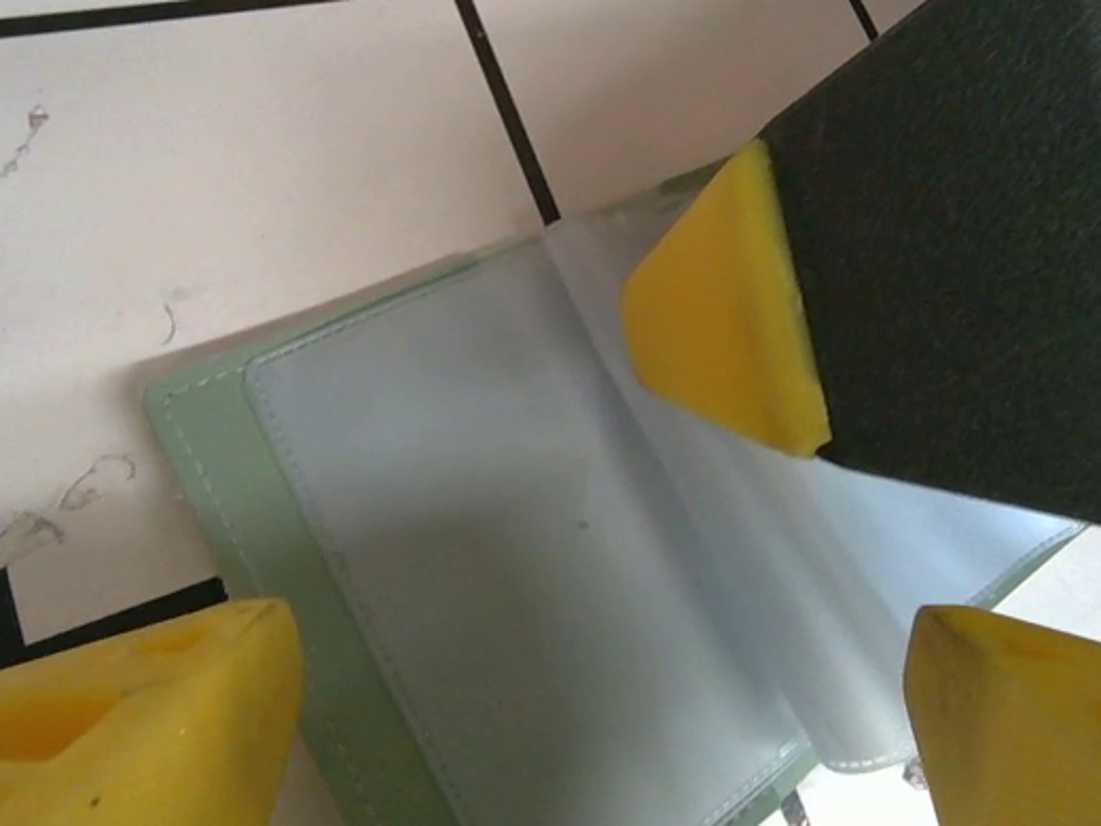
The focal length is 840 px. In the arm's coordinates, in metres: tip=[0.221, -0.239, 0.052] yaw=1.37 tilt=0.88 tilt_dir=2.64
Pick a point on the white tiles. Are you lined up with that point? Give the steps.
White tiles: at (236, 145)
Going straight down, the gripper lands at: (508, 649)
Error right in the image ~ -0.051 m
Error up in the image ~ 0.081 m
Image right, in the arm's axes = (cos(yaw), sin(yaw)) = (cos(1.37), sin(1.37)) = (0.199, 0.980)
Image up, in the arm's axes = (-sin(yaw), cos(yaw)) = (-0.980, 0.199)
Move = error right * image right + error up * image up = -0.051 * (0.199, 0.980) + 0.081 * (-0.980, 0.199) = (-0.090, -0.034) m
Goal = tip + move = (0.221, -0.239) + (-0.090, -0.034) = (0.131, -0.273) m
Length of the move = sqrt((-0.090)**2 + (-0.034)**2) = 0.096 m
Lined up (within 0.02 m)? 0.096 >= 0.02, so no
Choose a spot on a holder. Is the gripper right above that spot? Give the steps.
Holder: at (468, 526)
Going straight down, the gripper lands at: (508, 649)
Error right in the image ~ -0.007 m
Error up in the image ~ 0.019 m
Image right, in the arm's axes = (cos(yaw), sin(yaw)) = (cos(1.37), sin(1.37)) = (0.199, 0.980)
Image up, in the arm's axes = (-sin(yaw), cos(yaw)) = (-0.980, 0.199)
Move = error right * image right + error up * image up = -0.007 * (0.199, 0.980) + 0.019 * (-0.980, 0.199) = (-0.020, -0.003) m
Goal = tip + move = (0.221, -0.239) + (-0.020, -0.003) = (0.201, -0.242) m
Length of the move = sqrt((-0.020)**2 + (-0.003)**2) = 0.02022 m
Lined up (within 0.02 m)? 0.02022 >= 0.02, so no
